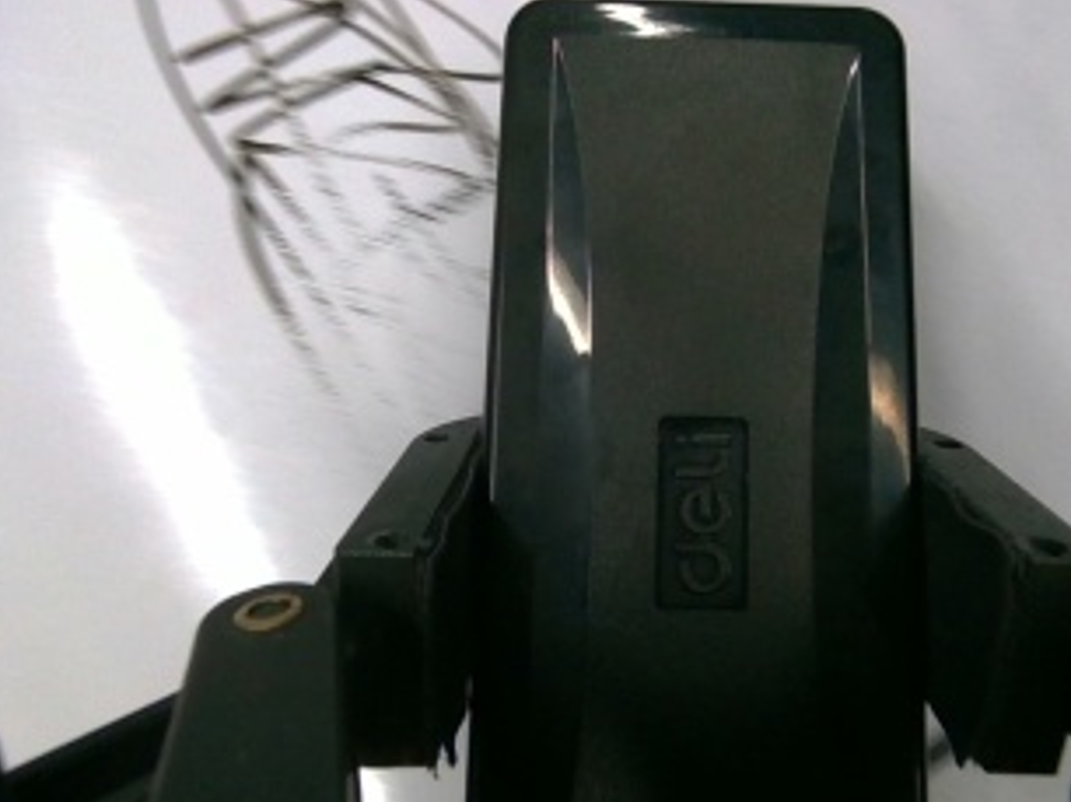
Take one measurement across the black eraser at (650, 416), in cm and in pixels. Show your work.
Physical size ~ 4.3 cm
Opposite edges: (488, 416), (911, 416)
Apparent size = 911 - 488 = 423 px
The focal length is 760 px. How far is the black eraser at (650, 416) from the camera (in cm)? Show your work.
Depth = focal length * physical size / apparent size = 760 * 4.3 / 423 = 7.7 cm
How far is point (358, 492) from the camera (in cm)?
11.0
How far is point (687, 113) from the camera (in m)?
0.079
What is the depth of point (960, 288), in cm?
12.1
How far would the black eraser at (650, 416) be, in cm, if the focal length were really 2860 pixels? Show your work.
Depth = focal length * physical size / apparent size = 2860 * 4.3 / 423 = 29.1 cm
